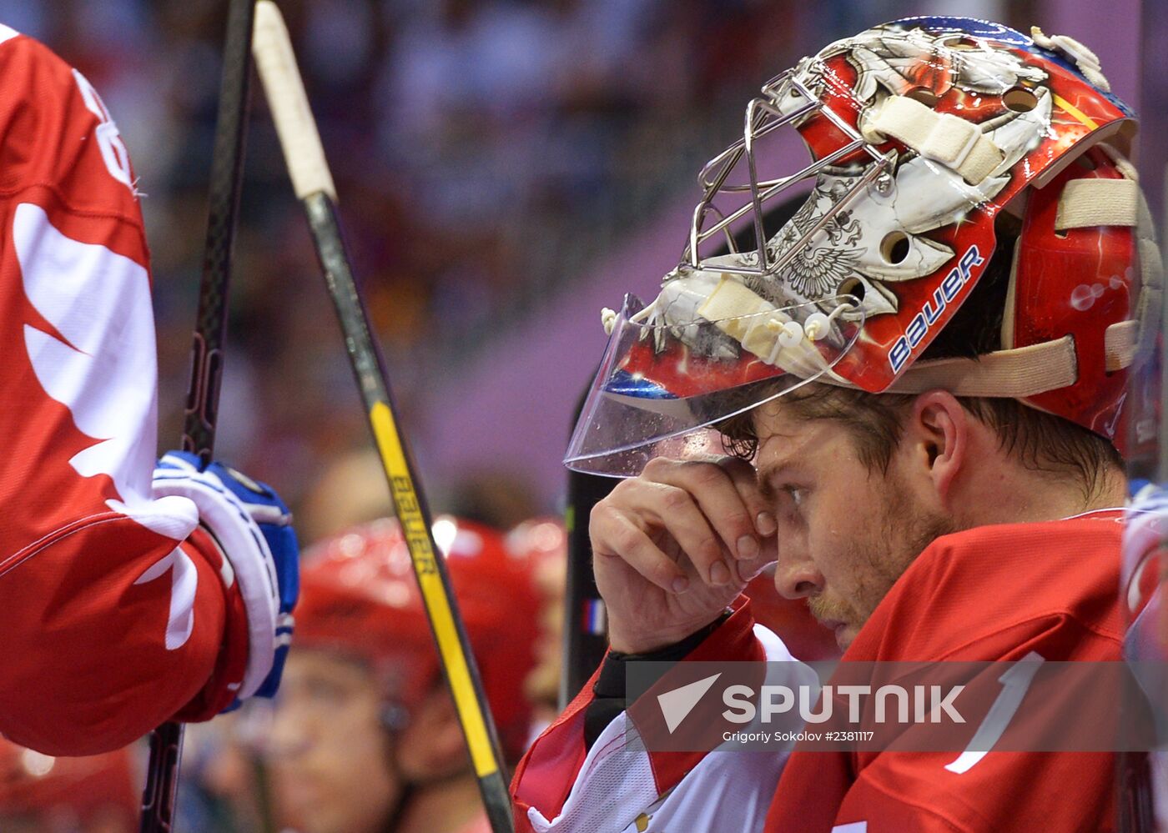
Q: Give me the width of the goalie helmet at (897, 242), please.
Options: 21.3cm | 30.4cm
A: 21.3cm
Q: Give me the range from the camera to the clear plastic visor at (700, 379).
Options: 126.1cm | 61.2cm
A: 126.1cm
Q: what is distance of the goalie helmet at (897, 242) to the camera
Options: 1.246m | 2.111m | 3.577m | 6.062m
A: 1.246m
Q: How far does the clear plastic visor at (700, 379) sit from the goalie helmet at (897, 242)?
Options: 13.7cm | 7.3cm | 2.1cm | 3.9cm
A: 13.7cm
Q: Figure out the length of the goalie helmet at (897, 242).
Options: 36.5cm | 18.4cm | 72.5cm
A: 36.5cm
